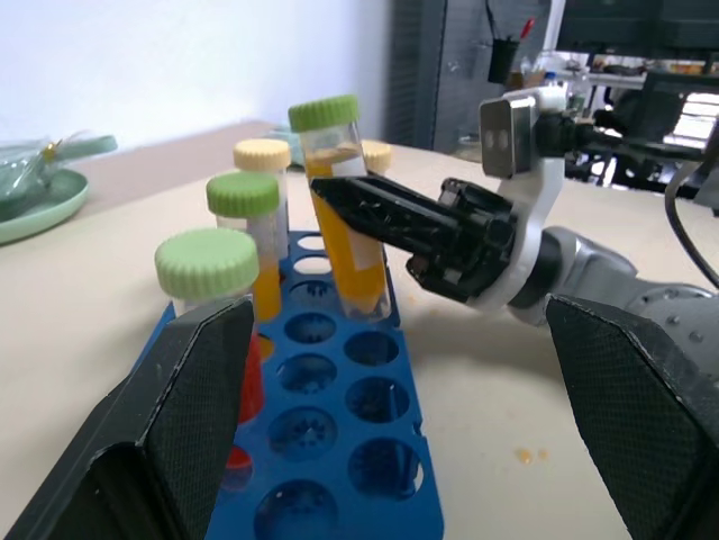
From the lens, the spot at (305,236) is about 12.9 inches away.
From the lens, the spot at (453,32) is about 41.9 inches away.
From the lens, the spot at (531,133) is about 8.4 inches away.
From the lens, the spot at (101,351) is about 10.7 inches away.
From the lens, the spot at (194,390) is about 2.8 inches away.
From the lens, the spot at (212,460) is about 3.0 inches away.
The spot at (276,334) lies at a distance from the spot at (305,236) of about 4.6 inches.
